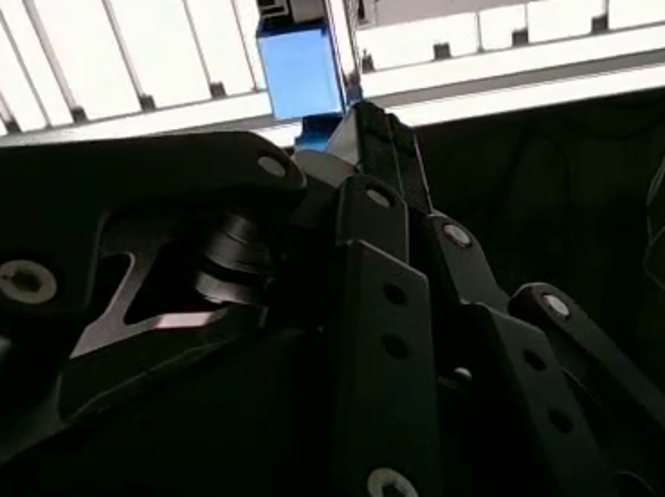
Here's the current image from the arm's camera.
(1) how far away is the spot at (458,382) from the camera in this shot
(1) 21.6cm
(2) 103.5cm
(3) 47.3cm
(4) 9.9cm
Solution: 4
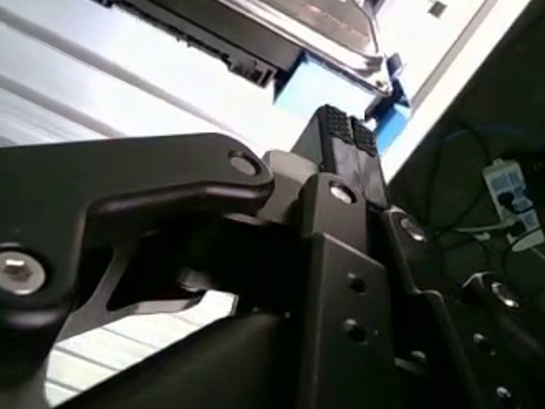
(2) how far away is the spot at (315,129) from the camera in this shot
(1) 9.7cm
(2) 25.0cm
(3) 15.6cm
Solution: 3
